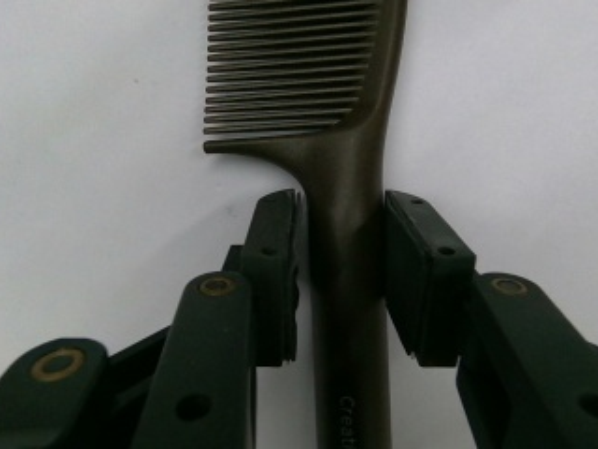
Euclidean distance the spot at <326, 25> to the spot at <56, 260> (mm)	91
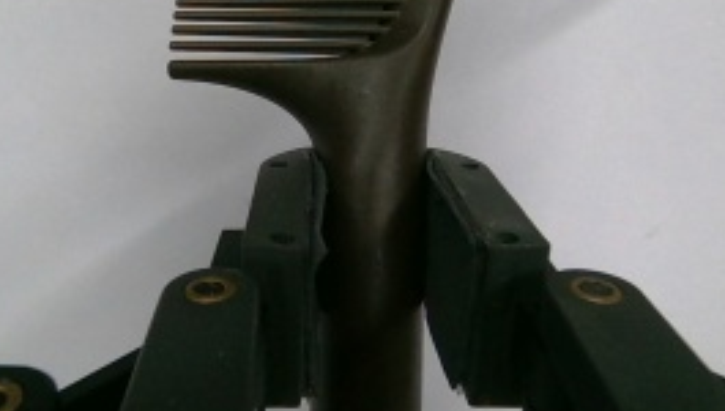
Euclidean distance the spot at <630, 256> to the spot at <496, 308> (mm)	100
